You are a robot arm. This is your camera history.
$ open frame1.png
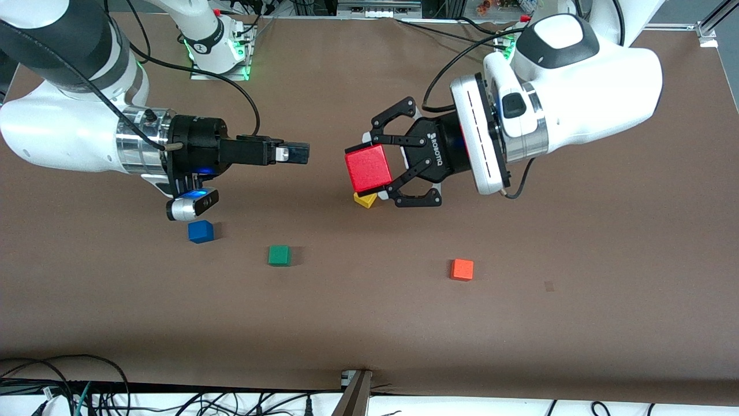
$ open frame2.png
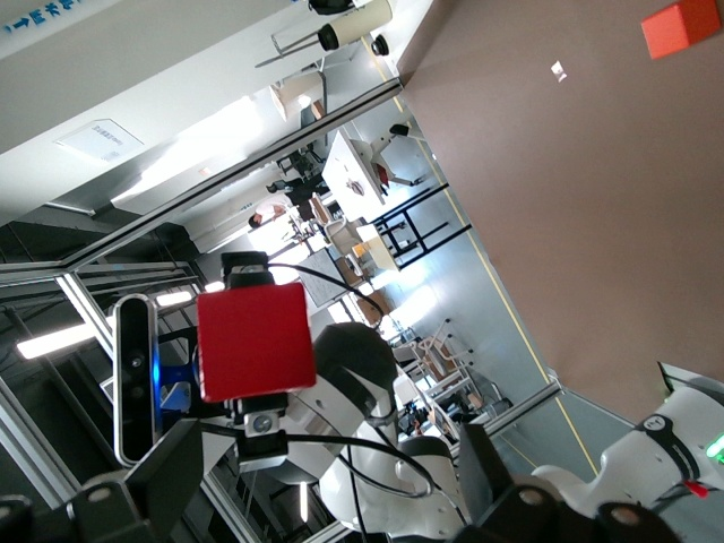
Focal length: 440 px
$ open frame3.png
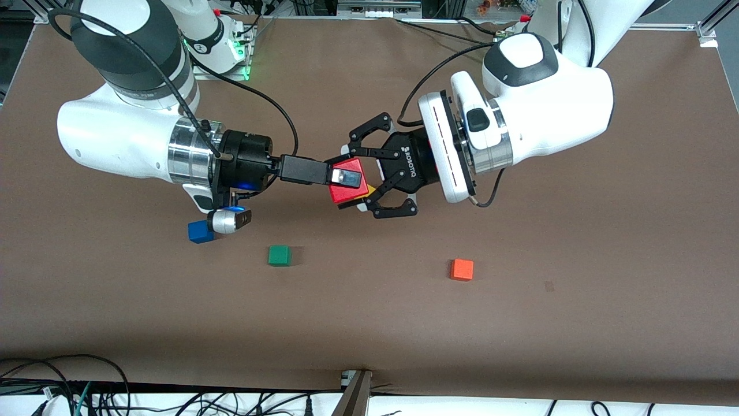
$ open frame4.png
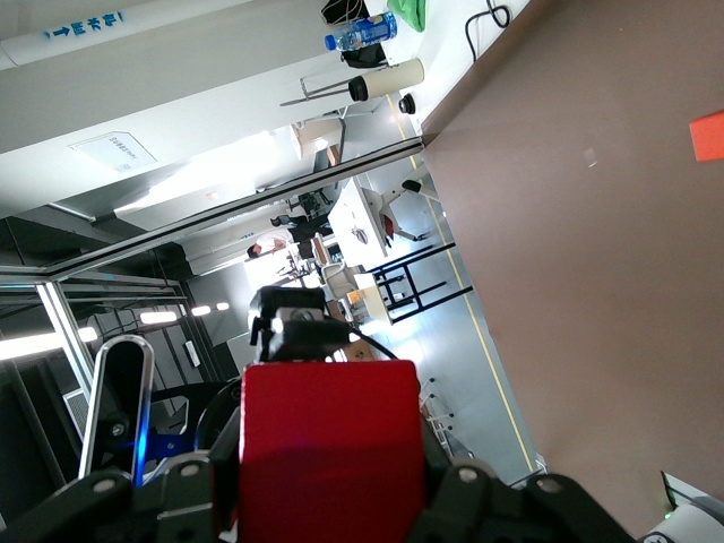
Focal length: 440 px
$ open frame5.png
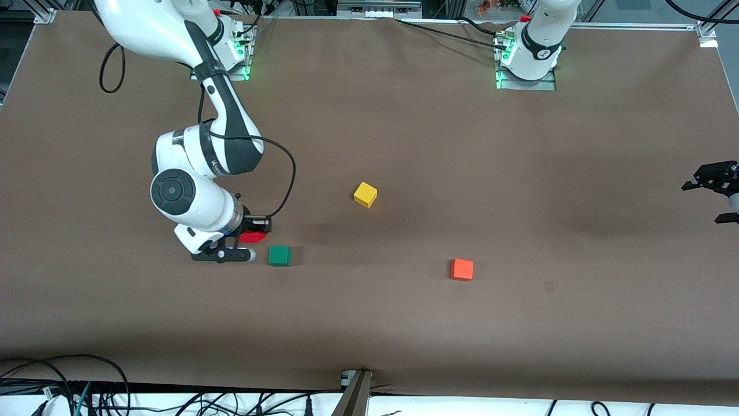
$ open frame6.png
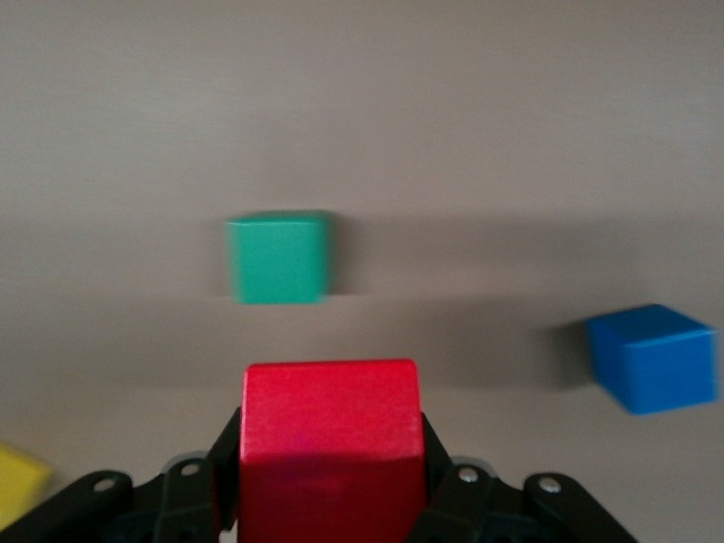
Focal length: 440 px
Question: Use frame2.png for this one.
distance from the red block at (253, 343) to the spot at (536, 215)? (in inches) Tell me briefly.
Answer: I'd say 38.7 inches.

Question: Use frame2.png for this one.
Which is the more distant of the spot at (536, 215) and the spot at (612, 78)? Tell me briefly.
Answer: The spot at (536, 215) is farther.

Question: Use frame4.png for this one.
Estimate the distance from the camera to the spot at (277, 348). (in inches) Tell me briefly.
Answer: I'd estimate 8.9 inches.

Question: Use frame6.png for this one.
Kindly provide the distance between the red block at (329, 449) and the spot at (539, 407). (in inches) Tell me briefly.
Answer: Approximately 9.3 inches.

